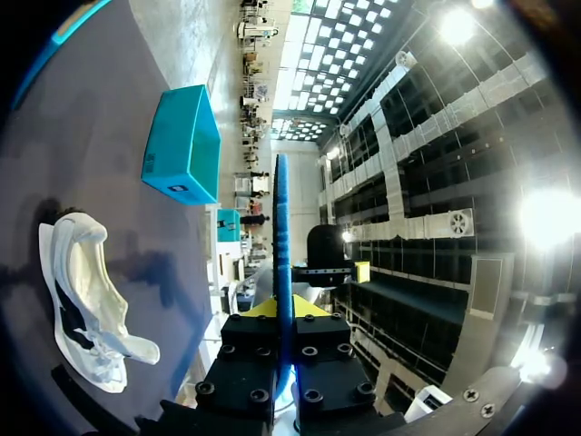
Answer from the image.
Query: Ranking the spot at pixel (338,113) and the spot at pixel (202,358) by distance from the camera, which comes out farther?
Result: The farther one is the spot at pixel (338,113).
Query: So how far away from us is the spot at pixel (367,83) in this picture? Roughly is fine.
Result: It's 5.1 m away.
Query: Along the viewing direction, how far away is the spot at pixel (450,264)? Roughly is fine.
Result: Depth: 3.2 m.
